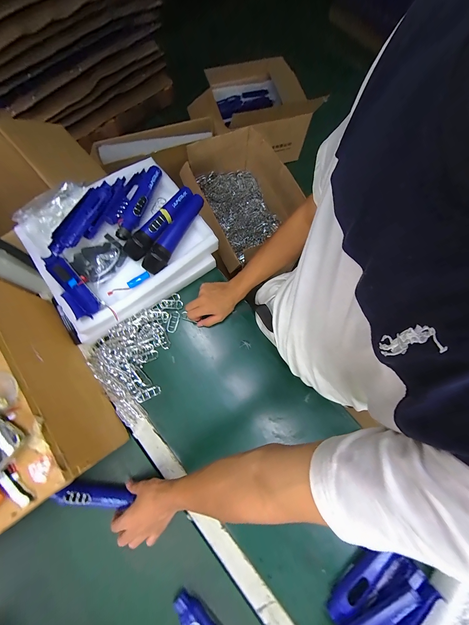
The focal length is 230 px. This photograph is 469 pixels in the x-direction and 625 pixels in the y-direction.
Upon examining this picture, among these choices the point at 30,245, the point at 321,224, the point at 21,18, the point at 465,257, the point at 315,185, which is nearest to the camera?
the point at 465,257

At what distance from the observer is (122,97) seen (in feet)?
4.99

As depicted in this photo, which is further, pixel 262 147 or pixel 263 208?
pixel 263 208

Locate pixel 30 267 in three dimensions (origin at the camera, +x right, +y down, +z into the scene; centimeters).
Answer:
(-48.1, -10.6, 54.0)

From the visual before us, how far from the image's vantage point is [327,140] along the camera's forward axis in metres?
0.37

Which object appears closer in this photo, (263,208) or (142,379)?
(142,379)

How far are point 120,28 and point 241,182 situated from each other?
1.26 meters

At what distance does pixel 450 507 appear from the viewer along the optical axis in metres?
0.12

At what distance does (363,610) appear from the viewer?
1.331 ft

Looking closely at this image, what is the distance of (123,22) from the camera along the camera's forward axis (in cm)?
129.7

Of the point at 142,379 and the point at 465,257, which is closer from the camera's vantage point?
the point at 465,257

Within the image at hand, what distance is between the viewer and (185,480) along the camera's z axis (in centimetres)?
36.1

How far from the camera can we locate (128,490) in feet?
1.51

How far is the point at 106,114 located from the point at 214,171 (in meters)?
1.21

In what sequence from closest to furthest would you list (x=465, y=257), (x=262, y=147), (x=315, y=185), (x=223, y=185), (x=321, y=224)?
(x=465, y=257) → (x=321, y=224) → (x=315, y=185) → (x=262, y=147) → (x=223, y=185)

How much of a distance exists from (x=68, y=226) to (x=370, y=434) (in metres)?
0.63

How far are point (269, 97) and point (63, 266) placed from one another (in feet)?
5.61

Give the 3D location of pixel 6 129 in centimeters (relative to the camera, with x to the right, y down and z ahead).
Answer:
(-76.4, -61.4, 76.9)

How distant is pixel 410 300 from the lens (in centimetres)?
15.4

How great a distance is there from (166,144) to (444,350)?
57.43 inches

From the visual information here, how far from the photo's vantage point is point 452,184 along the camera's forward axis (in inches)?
5.21

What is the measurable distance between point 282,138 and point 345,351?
5.516ft

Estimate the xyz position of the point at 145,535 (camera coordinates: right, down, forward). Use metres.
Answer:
(-0.159, 0.398, 0.407)
